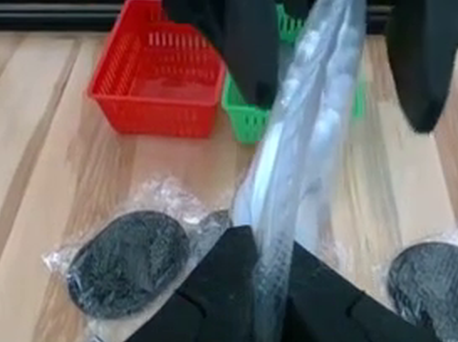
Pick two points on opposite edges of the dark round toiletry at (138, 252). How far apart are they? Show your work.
Actual size: about 9.6 cm
Edge pixels: (82, 310), (173, 218)
Size in pixels = sqrt((173 - 82)^2 + (310 - 218)^2) = 129 px
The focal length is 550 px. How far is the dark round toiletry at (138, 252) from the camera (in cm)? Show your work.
Depth = focal length * actual size / size in pixels = 550 * 9.6 / 129 = 40.9 cm
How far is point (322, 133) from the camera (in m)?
0.112
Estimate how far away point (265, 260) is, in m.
0.087
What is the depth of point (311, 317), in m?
0.069
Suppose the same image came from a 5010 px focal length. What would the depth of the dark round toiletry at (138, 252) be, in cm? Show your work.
Depth = focal length * actual size / size in pixels = 5010 * 9.6 / 129 = 372.8 cm
